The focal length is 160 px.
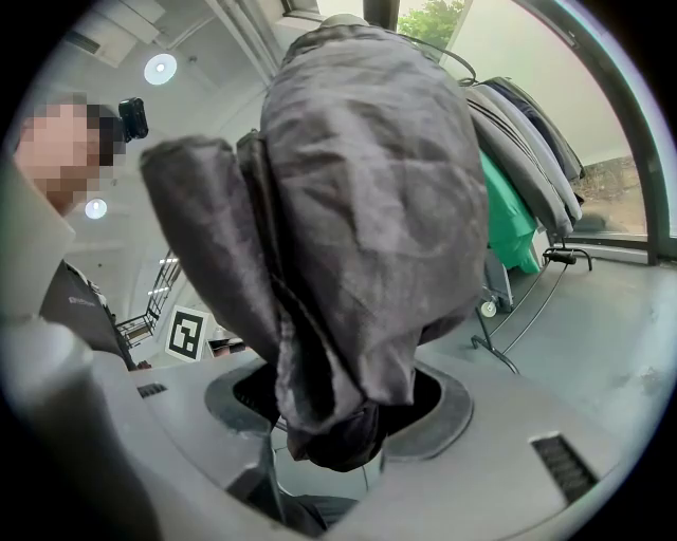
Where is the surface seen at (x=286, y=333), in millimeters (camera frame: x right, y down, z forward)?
(-20, 24, 55)

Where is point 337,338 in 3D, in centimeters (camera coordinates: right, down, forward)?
(-0.1, 2.7, 5.7)

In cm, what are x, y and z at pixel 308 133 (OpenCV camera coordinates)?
(-1.1, -4.6, 4.4)

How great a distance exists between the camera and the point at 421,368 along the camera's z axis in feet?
0.218

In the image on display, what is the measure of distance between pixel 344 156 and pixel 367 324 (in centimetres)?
5.6

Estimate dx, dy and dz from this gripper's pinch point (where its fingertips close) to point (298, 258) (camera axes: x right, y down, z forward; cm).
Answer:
(-0.8, -5.7, -4.9)

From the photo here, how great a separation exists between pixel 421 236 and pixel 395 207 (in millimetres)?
13

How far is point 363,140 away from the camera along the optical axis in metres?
0.045

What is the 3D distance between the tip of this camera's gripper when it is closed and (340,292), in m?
0.070

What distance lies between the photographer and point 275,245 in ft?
0.184

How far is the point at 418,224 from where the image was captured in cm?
5.0

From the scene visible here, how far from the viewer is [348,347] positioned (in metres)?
0.056

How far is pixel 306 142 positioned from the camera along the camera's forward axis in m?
0.045

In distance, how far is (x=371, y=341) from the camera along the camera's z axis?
0.175ft

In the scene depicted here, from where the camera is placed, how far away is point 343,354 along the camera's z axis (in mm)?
57

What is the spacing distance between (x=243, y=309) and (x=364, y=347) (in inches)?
1.80

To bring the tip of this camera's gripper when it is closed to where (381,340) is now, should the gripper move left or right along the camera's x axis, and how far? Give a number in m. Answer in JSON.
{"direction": "right", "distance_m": 0.022}

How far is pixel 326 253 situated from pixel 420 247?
0.105 feet

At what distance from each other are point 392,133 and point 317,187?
3.3 cm

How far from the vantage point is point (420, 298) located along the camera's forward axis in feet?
0.176

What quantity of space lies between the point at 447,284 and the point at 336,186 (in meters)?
0.054
